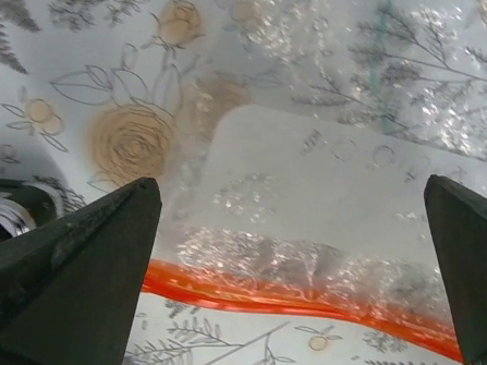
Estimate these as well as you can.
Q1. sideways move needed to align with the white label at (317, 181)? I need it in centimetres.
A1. 1.1cm right.

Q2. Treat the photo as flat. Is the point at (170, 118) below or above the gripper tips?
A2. Above.

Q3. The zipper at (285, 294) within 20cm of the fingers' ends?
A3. Yes.

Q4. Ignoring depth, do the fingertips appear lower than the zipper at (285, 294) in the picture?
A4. No.

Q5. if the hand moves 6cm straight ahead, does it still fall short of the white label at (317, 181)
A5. No.

